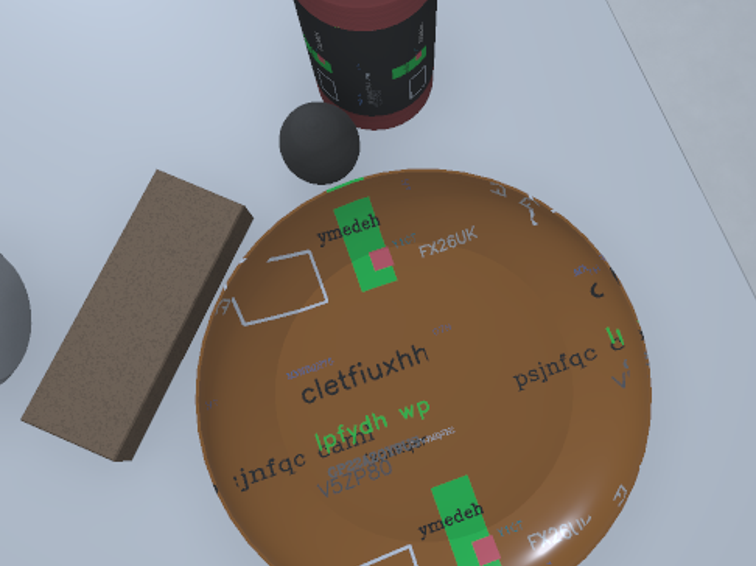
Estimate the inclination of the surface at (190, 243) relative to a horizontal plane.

0°.

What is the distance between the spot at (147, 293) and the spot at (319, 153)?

10.5 cm.

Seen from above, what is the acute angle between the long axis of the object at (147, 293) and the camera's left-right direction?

66°.

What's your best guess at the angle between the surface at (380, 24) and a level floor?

90°.

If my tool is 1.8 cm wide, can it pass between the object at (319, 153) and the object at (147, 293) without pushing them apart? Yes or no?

Yes.

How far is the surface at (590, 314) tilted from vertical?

59°.

